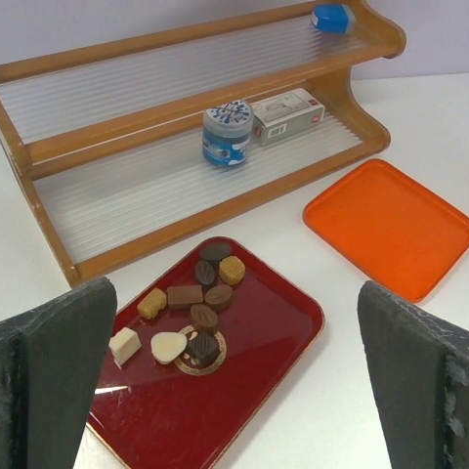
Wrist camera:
To get my fingers lined up with the dark red tray at [171, 415], which way and how far do I move sideways (cm)? No need to be exact. -> Roughly 7 cm left.
How far left or right of the fingertips is the chocolate at [185, 295] (cm)? No need to be exact. -> From here, 7 cm left.
How far does the hand need to go straight ahead to be even with the dark red tray at [171, 415] (cm)? No need to be exact. -> Looks like 4 cm.
